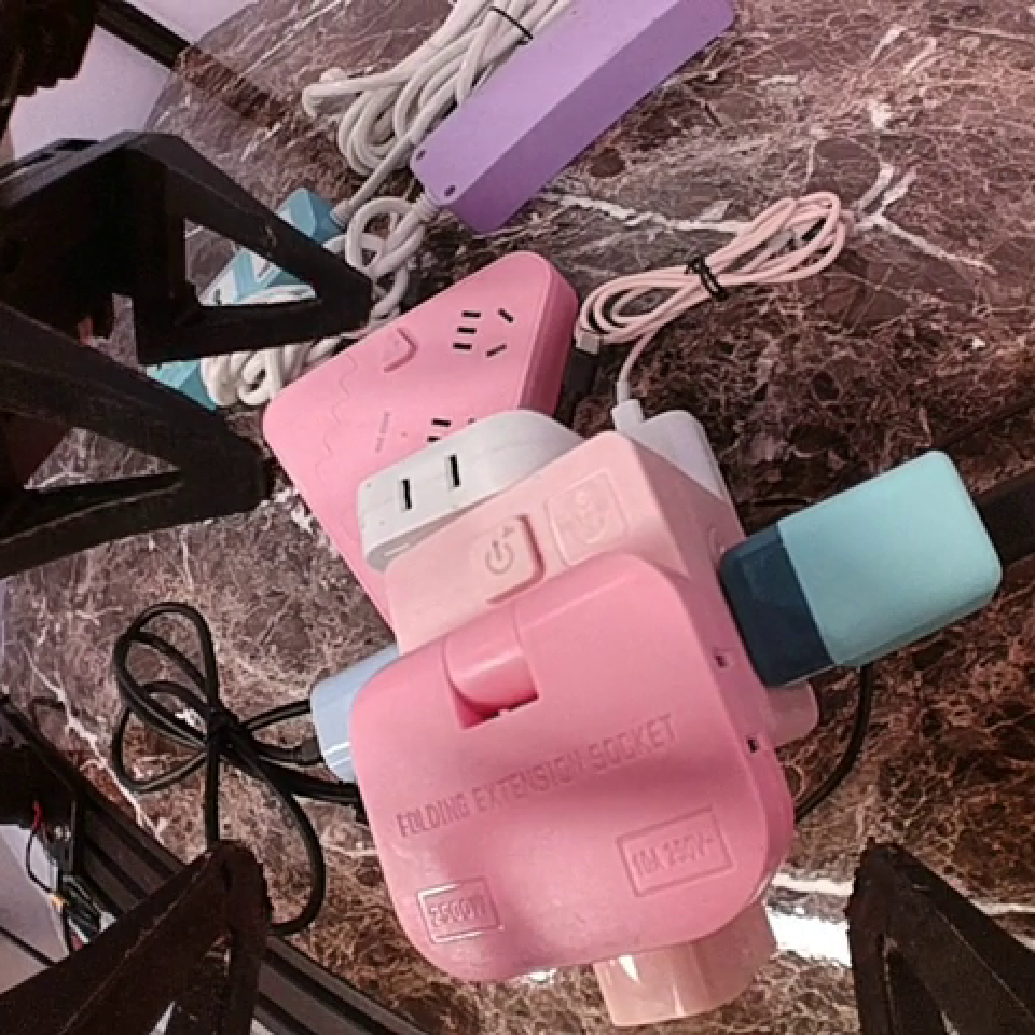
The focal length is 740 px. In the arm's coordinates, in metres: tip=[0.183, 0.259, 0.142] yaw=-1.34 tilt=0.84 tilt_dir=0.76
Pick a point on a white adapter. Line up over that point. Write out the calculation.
White adapter: pixel (499, 451)
Where the gripper would land: (569, 890)
Error right in the picture ≈ -0.024 m
Error up in the picture ≈ 0.074 m
Picture right, in the arm's axes = (cos(yaw), sin(yaw)) = (cos(-1.34), sin(-1.34)) = (0.229, -0.973)
Picture up, in the arm's axes = (-sin(yaw), cos(yaw)) = (0.973, 0.229)
Move = error right · picture right + error up · picture up = -0.024 · (0.229, -0.973) + 0.074 · (0.973, 0.229) = (0.067, 0.040) m
Goal = tip + move = (0.183, 0.259) + (0.067, 0.040) = (0.250, 0.299) m
Length of the move = √(0.067² + 0.040²) = 0.078 m
Lined up before the move (within 0.02 m)? 0.078 ≥ 0.02, so no
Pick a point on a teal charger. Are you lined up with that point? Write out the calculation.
Teal charger: pixel (872, 570)
Where the gripper would land: (569, 890)
Error right in the picture ≈ 0.041 m
Error up in the picture ≈ 0.046 m
Picture right, in the arm's axes = (cos(yaw), sin(yaw)) = (cos(-1.34), sin(-1.34)) = (0.229, -0.973)
Picture up, in the arm's axes = (-sin(yaw), cos(yaw)) = (0.973, 0.229)
Move = error right · picture right + error up · picture up = 0.041 · (0.229, -0.973) + 0.046 · (0.973, 0.229) = (0.054, -0.029) m
Goal = tip + move = (0.183, 0.259) + (0.054, -0.029) = (0.237, 0.230) m
Length of the move = √(0.054² + (-0.029)²) = 0.061 m
Lined up (within 0.02 m)? 0.061 ≥ 0.02, so no
